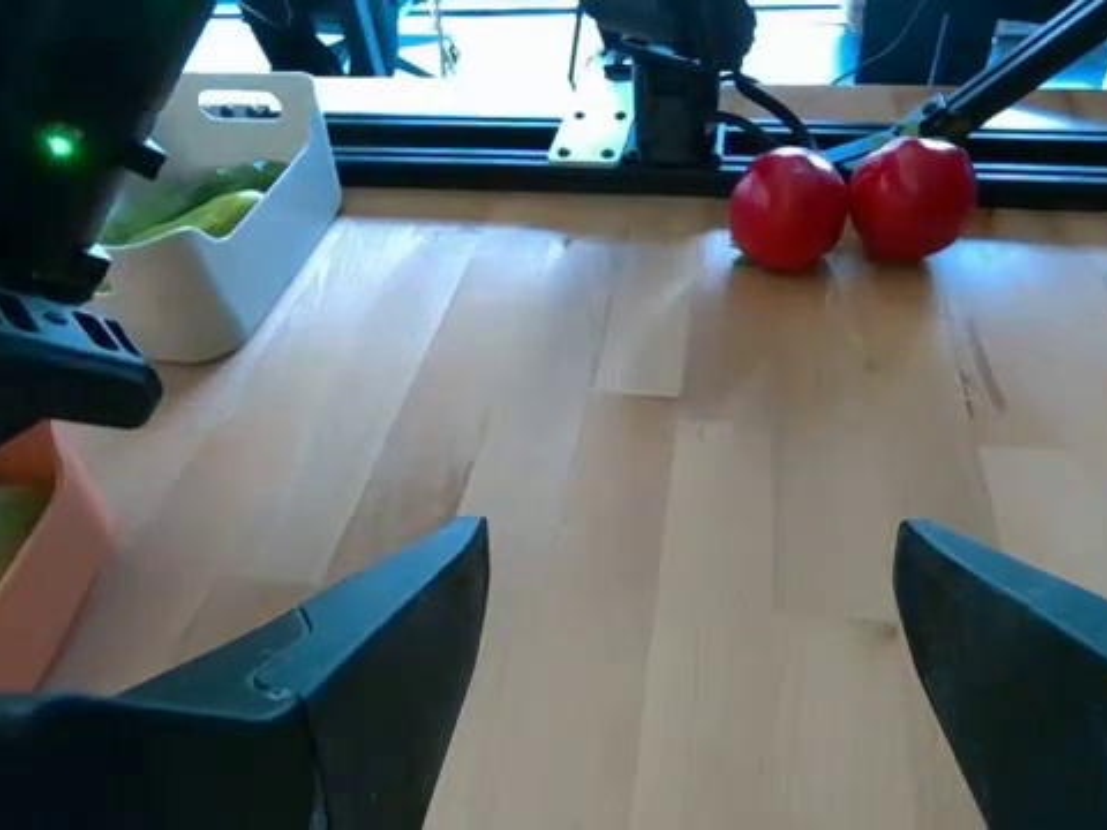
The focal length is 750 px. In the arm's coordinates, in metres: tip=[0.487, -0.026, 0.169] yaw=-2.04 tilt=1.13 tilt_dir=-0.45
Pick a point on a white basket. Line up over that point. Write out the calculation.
White basket: pixel (231, 208)
Going straight down, the gripper lands: below the picture
Offset right in the picture ≈ -0.241 m
Offset up in the picture ≈ 0.315 m
Picture right, in the arm's axes = (cos(yaw), sin(yaw)) = (cos(-2.04), sin(-2.04)) = (-0.452, -0.892)
Picture up, in the arm's axes = (-sin(yaw), cos(yaw)) = (0.892, -0.452)
Move = offset right × picture right + offset up × picture up = -0.241 × (-0.452, -0.892) + 0.315 × (0.892, -0.452) = (0.390, 0.073) m
New position = tip + move = (0.487, -0.026) + (0.390, 0.073) = (0.877, 0.047) m
Distance to move = √(0.390² + 0.073²) = 0.397 m
Lined up before moving (within 0.02 m)? 0.397 ≥ 0.02, so no
